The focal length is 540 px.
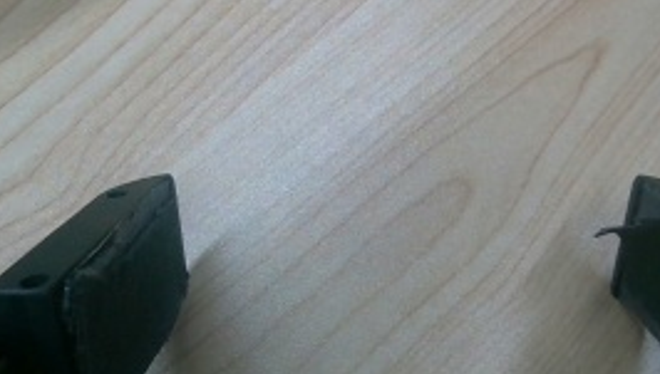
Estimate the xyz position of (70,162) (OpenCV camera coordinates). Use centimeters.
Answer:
(-5.4, -0.5, 11.5)

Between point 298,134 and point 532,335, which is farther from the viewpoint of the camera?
point 298,134

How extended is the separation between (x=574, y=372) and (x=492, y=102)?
2.29 inches

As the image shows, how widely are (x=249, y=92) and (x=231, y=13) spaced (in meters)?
0.024

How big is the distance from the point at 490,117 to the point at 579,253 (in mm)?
34

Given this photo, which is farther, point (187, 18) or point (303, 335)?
point (187, 18)

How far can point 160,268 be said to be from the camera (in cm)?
8.1

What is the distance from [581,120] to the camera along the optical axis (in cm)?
11.4

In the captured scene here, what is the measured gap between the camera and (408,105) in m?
0.118

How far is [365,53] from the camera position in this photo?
0.125 meters

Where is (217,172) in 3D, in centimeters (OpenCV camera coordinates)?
(-2.3, -0.3, 11.2)

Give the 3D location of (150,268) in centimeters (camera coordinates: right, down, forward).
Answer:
(-2.6, 1.2, 7.8)

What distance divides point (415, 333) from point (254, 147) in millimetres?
50

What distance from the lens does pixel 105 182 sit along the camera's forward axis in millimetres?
112

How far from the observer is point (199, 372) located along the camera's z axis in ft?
0.307

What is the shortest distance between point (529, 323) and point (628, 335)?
1.8 centimetres

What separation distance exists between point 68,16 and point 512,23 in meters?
0.106

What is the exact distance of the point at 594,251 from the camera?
100mm

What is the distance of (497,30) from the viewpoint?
127 millimetres

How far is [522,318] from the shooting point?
0.312 feet

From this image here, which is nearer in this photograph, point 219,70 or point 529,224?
point 529,224
